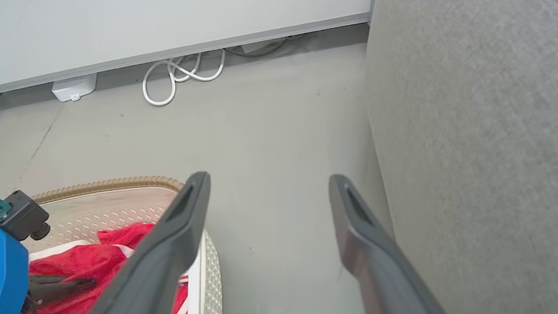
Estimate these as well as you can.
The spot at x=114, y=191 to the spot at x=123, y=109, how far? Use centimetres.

39.2 cm

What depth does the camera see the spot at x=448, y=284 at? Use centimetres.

17.3 cm

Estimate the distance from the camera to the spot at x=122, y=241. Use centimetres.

38.5 cm

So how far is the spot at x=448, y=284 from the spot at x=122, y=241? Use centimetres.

37.3 cm

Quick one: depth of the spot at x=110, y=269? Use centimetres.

34.6 cm

